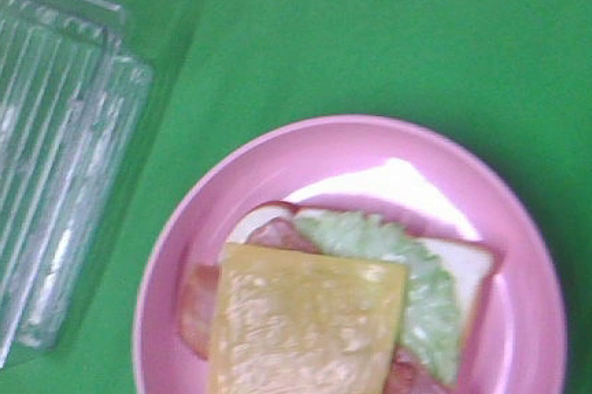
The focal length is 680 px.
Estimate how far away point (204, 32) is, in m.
0.363
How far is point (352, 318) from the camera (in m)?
0.310
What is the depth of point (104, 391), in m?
0.376
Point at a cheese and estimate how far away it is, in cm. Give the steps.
Pixel: (307, 323)
Edges: (211, 327), (391, 355)
Apparent span = sqrt((391 - 211)^2 + (355 - 327)^2) = 182 px
Physical span ≈ 8.5 cm
Distance from the camera = focal length * physical span / apparent span = 680 * 8.5 / 182 = 31.8 cm
